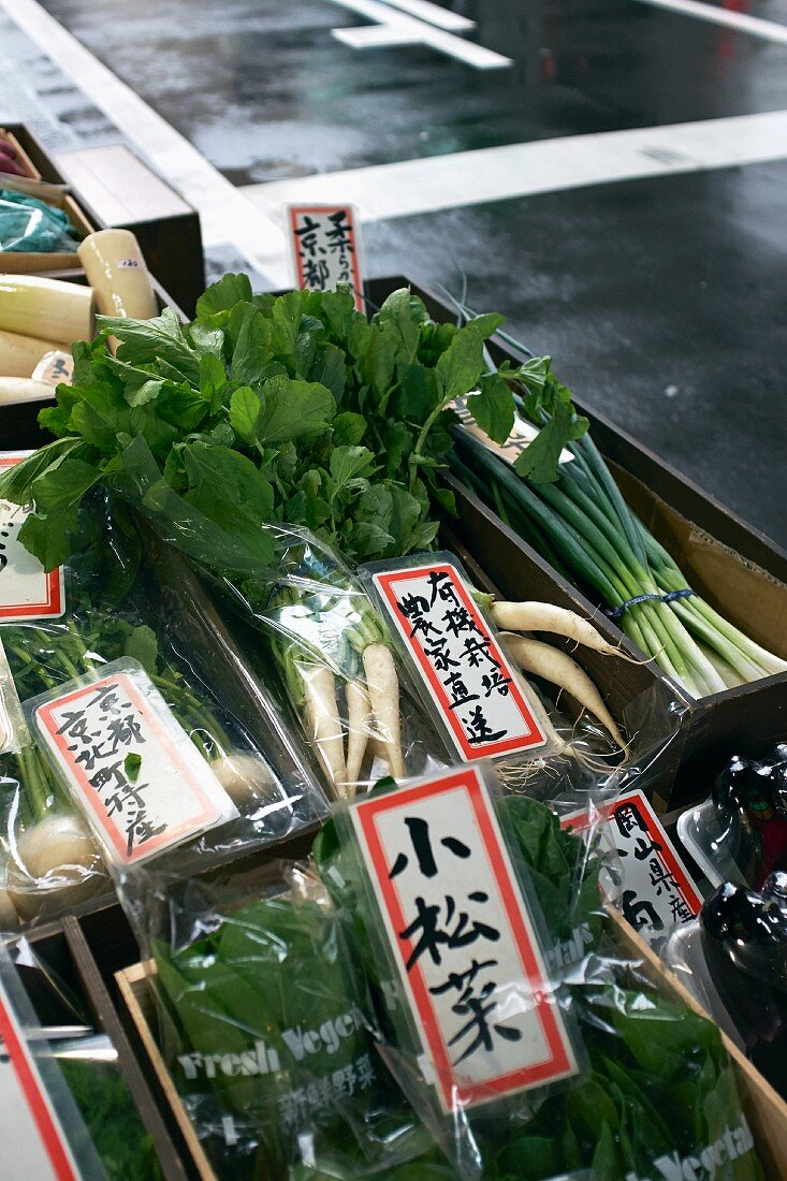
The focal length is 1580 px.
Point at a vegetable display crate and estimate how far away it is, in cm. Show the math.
Position in the image: (105, 1019)
Edge pixels: (54, 924), (186, 1176)
Size in the image = sqrt((186 - 54)**2 + (1176 - 924)**2) = 284 px
Physical size ~ 18.5 cm
Distance = focal length * physical size / size in the image = 1580 * 18.5 / 284 = 102.9 cm
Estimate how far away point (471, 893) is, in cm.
99.5
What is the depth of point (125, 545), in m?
1.396
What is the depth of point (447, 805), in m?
1.001
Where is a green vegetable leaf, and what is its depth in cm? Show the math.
Position in the image: (57, 510)
Edge pixels: (39, 562), (77, 460)
Size in the image = sqrt((77 - 39)**2 + (562 - 460)**2) = 109 px
Physical size ~ 8.9 cm
Distance = focal length * physical size / size in the image = 1580 * 8.9 / 109 = 129.0 cm
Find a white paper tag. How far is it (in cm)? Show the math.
Position in the image: (463, 939)
Edge pixels: (413, 788), (513, 1090)
Size in the image = sqrt((513 - 413)**2 + (1090 - 788)**2) = 318 px
Physical size ~ 19.9 cm
Distance = focal length * physical size / size in the image = 1580 * 19.9 / 318 = 98.9 cm
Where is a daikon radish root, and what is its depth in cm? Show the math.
Position in the image: (385, 703)
Edge pixels: (375, 644), (398, 778)
Size in the image = sqrt((398 - 375)**2 + (778 - 644)**2) = 136 px
Physical size ~ 10.9 cm
Distance = focal length * physical size / size in the image = 1580 * 10.9 / 136 = 126.6 cm
